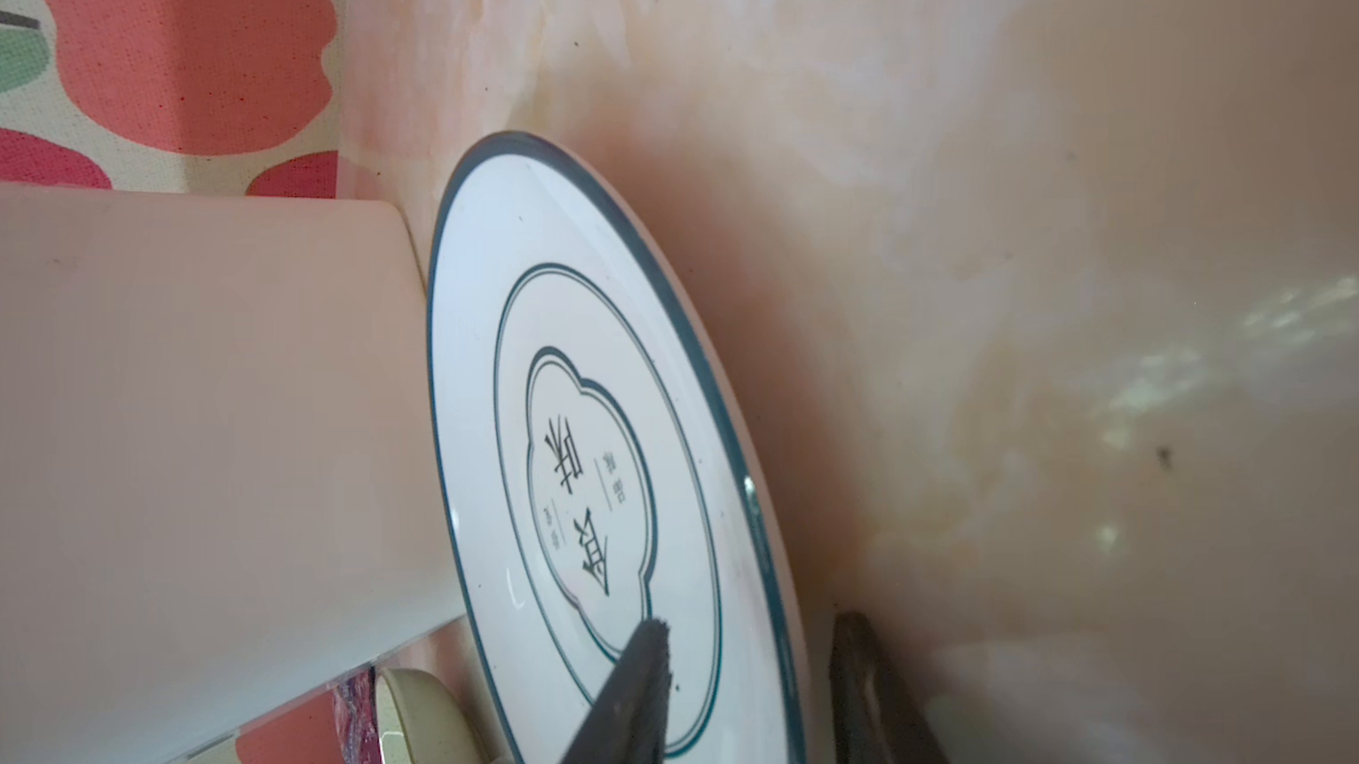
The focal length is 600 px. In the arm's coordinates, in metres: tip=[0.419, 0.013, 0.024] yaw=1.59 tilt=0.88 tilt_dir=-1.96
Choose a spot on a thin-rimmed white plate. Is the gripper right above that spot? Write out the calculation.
Thin-rimmed white plate: pixel (612, 523)
Going straight down, the gripper lands at: (804, 620)
Error right in the picture ≈ -0.055 m
Error up in the picture ≈ -0.002 m
Picture right, in the arm's axes = (cos(yaw), sin(yaw)) = (cos(1.59), sin(1.59)) = (-0.019, 1.000)
Picture up, in the arm's axes = (-sin(yaw), cos(yaw)) = (-1.000, -0.019)
Move = error right × picture right + error up × picture up = -0.055 × (-0.019, 1.000) + (-0.002) × (-1.000, -0.019) = (0.003, -0.055) m
Target = tip + move = (0.419, 0.013) + (0.003, -0.055) = (0.422, -0.042) m
Distance to move = √(0.003² + (-0.055)²) = 0.055 m
Lined up (within 0.02 m)? 0.055 ≥ 0.02, so no
